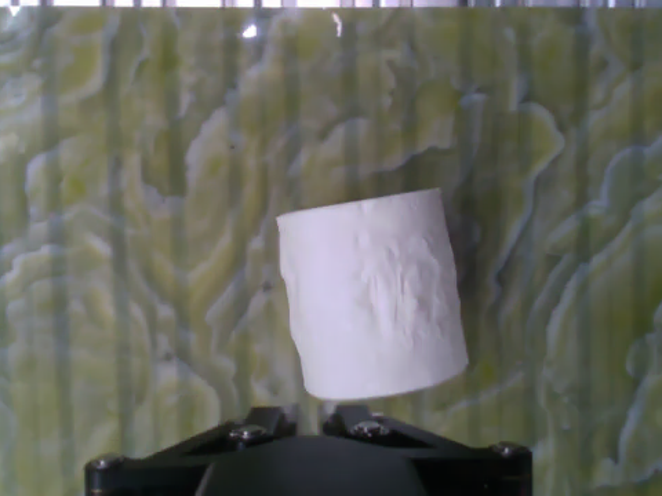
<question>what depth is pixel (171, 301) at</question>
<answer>About 42.2 centimeters.</answer>
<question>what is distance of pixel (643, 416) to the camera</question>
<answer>About 45.1 centimeters.</answer>
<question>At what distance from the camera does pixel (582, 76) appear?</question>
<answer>About 43.5 centimeters.</answer>
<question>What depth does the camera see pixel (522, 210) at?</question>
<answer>About 43.7 centimeters.</answer>
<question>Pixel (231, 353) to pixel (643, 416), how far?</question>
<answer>About 29.6 centimeters.</answer>
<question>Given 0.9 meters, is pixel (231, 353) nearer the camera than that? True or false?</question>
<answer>True.</answer>
